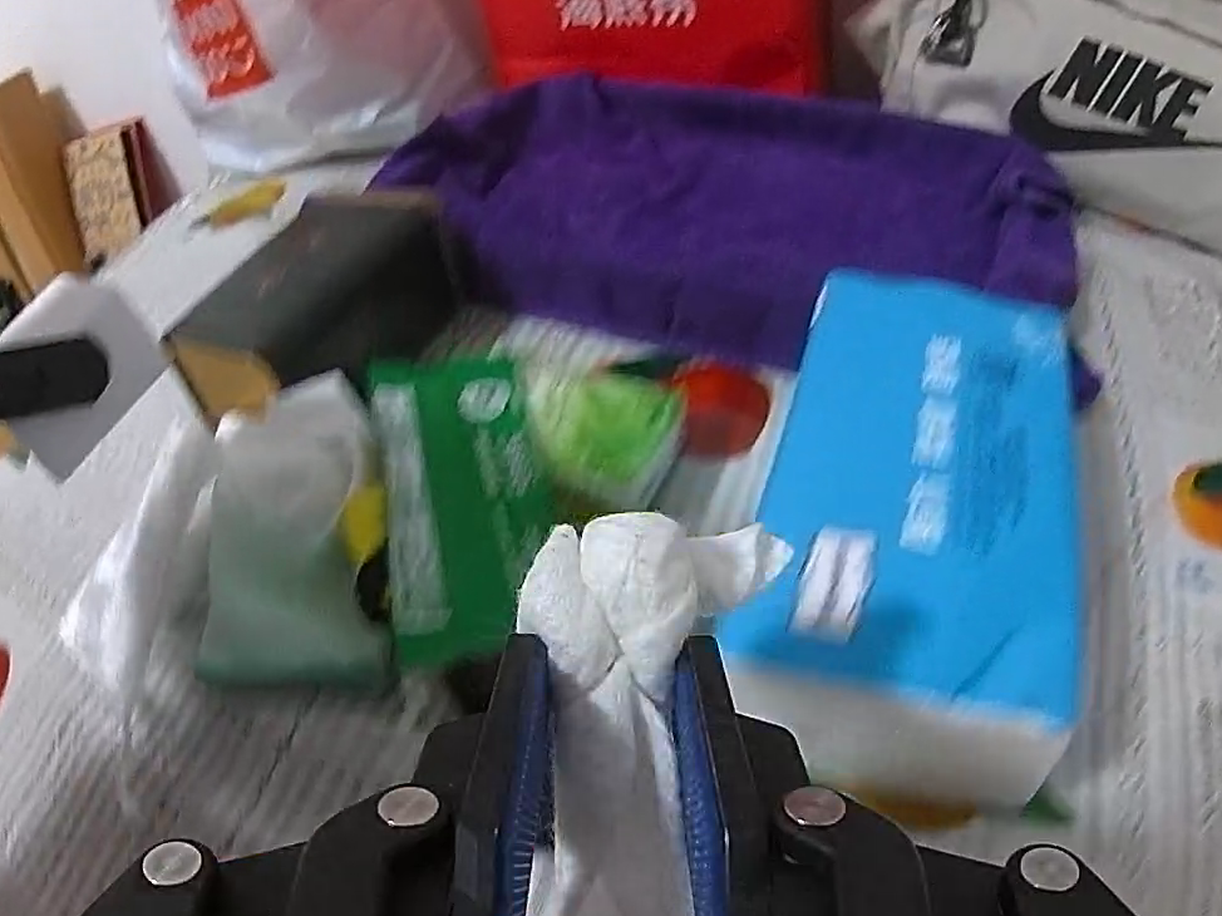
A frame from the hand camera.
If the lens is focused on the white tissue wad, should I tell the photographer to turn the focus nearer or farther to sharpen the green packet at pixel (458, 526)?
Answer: Farther
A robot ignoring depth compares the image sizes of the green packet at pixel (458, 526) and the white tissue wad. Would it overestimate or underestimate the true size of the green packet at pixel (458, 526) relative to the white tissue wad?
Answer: Underestimate
